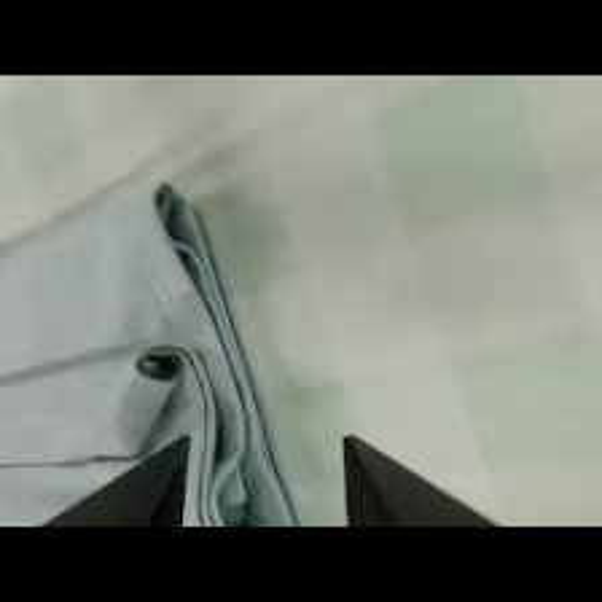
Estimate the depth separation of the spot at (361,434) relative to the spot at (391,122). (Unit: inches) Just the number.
1.6

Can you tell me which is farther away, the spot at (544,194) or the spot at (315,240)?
spot at (315,240)

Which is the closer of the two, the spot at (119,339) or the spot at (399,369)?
spot at (399,369)

